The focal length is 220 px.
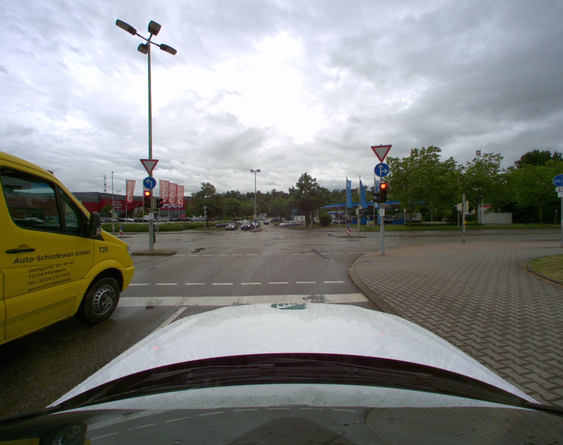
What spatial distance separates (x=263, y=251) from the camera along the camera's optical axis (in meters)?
11.7

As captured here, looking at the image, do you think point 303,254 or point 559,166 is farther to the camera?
point 559,166

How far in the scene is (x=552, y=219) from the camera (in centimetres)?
4650

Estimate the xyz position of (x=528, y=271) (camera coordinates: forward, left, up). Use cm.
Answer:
(548, -632, -123)

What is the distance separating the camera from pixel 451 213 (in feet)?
136

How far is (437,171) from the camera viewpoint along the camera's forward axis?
29.7 meters

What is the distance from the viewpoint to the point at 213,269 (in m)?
7.13

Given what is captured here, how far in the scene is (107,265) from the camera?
11.4ft

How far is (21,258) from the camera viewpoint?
236 centimetres

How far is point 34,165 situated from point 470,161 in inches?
1956

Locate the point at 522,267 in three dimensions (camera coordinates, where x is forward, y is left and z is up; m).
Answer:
(5.86, -6.58, -1.22)

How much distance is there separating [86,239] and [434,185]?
117ft

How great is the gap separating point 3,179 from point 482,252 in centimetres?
1284

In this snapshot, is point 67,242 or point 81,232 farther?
point 81,232

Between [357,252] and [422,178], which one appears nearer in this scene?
[357,252]

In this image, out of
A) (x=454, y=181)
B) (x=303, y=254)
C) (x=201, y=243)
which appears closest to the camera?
(x=303, y=254)

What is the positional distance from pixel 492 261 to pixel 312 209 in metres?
38.8

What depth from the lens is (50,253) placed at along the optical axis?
2.67 metres

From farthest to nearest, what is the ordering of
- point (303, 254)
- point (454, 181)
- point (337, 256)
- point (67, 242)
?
point (454, 181) > point (303, 254) > point (337, 256) > point (67, 242)

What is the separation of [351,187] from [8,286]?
46.6 meters

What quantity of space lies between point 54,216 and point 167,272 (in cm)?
430

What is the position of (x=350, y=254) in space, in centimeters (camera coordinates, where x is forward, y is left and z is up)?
(1008, -318, -144)

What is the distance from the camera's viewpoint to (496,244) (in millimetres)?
11777
